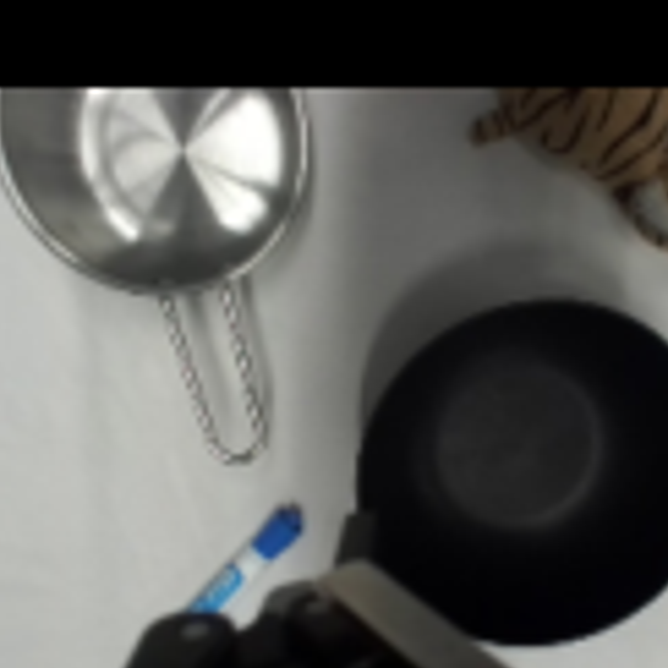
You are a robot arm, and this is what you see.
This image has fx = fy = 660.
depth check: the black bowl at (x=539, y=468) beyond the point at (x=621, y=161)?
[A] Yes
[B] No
[A] Yes

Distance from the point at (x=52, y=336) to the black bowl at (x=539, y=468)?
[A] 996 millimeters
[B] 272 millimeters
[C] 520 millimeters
[B] 272 millimeters

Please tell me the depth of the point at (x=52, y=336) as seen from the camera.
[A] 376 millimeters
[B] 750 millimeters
[A] 376 millimeters

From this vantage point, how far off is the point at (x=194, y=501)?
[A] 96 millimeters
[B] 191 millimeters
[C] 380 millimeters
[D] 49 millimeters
[C] 380 millimeters

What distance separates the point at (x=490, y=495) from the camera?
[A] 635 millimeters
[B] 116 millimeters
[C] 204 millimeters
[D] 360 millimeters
[D] 360 millimeters

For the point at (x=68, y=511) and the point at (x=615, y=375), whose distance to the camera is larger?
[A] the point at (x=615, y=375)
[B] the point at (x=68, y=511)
[B] the point at (x=68, y=511)

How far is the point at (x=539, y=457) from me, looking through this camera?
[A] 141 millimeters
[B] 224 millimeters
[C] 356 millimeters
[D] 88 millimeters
[C] 356 millimeters

